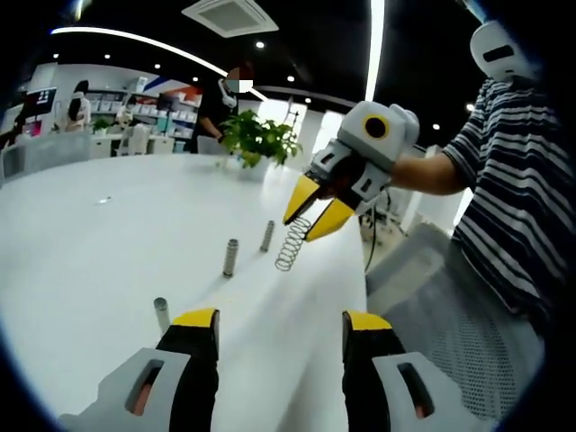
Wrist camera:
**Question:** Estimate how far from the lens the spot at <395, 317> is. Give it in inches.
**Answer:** 10.0 in, roughly.

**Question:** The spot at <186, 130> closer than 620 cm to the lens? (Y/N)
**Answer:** Y

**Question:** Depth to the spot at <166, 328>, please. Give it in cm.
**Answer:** The camera is 12.4 cm from the spot at <166, 328>.

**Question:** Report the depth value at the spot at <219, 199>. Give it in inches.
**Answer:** Roughly 20.6 in from the viewpoint.

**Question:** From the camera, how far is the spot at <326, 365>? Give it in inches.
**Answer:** The depth is 6.3 in.

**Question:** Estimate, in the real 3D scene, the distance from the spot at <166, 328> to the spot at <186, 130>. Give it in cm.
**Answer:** About 497.9 cm, straight-line.

